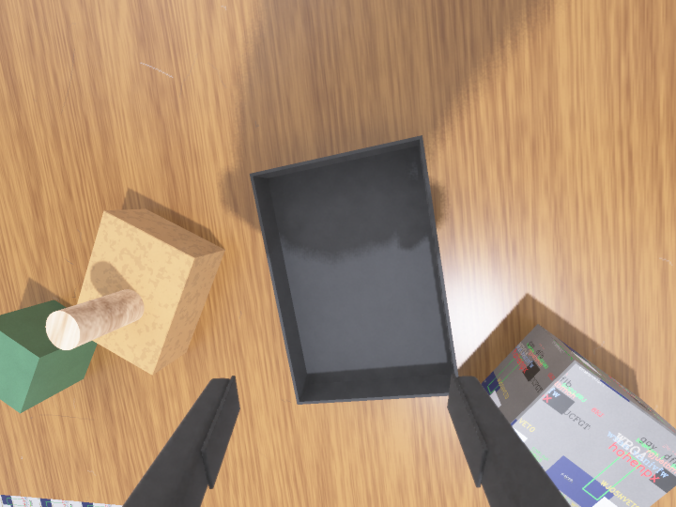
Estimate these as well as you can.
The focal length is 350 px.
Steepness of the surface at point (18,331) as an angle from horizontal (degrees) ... 90
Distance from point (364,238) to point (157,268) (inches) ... 4.8
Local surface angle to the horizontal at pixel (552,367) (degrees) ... 90
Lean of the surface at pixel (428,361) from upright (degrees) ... 90
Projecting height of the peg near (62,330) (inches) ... 1.7
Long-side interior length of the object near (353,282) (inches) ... 5.3
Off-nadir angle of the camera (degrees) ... 15
